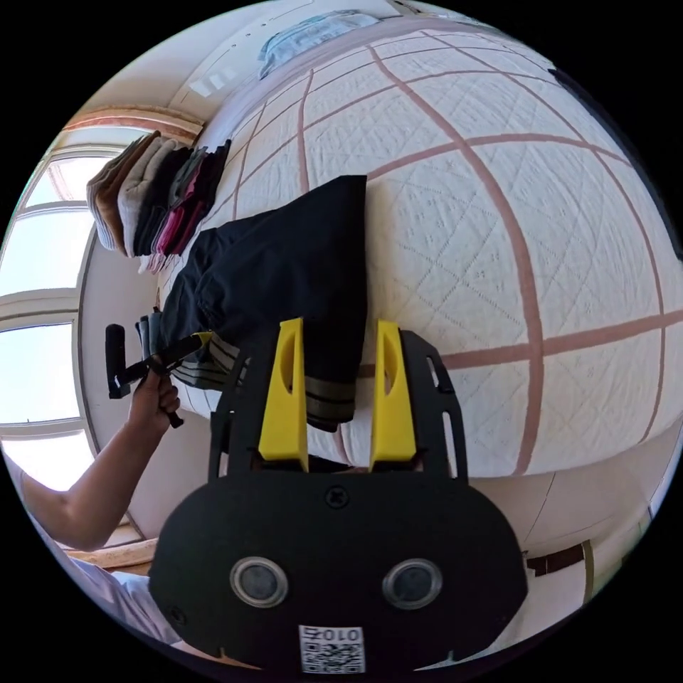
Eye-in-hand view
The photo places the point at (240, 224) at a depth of 25.3 cm.
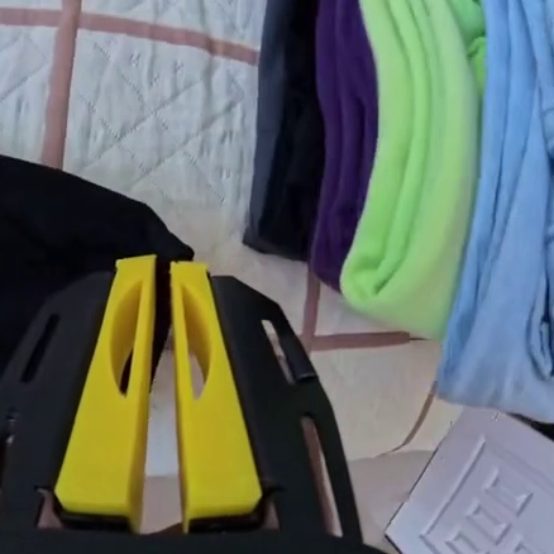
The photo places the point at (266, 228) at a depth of 19.8 cm.
